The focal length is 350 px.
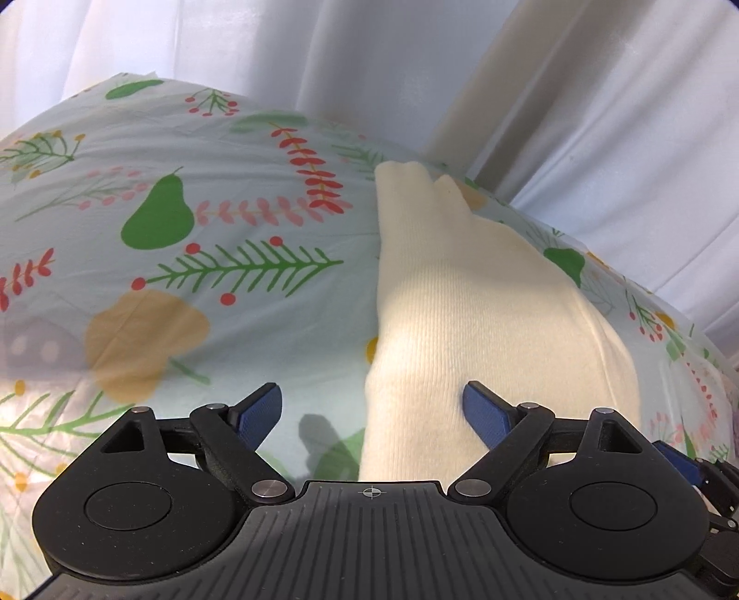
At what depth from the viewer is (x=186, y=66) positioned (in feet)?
1.153

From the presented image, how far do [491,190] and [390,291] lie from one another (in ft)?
1.045

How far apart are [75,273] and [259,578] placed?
0.240m

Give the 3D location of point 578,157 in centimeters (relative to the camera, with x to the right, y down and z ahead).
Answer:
(27.0, -19.2, 36.1)

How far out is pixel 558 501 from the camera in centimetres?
5.2

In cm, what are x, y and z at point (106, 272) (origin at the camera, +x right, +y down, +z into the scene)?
(-17.9, -2.2, 18.4)

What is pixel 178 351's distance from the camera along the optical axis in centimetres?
17.5

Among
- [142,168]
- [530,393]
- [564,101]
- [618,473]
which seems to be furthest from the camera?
[564,101]

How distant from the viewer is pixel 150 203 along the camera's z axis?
9.00 inches

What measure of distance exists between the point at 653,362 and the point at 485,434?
0.363 metres

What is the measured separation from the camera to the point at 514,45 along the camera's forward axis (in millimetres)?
261

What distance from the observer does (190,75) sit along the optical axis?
36.1 cm

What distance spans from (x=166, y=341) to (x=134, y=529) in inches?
6.15

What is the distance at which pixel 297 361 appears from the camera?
19.9 cm

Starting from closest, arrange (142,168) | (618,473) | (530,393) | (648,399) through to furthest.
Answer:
(618,473), (530,393), (142,168), (648,399)

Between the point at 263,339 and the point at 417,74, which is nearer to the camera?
the point at 263,339

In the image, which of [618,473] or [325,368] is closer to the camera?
[618,473]

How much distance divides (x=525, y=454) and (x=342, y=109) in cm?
41.7

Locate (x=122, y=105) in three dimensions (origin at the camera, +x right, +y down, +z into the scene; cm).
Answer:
(-30.9, -24.9, 29.2)

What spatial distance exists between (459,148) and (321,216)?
223 millimetres

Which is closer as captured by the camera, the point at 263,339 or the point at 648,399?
the point at 263,339

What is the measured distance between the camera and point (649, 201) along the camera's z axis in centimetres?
36.8

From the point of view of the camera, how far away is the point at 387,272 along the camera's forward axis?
213 mm
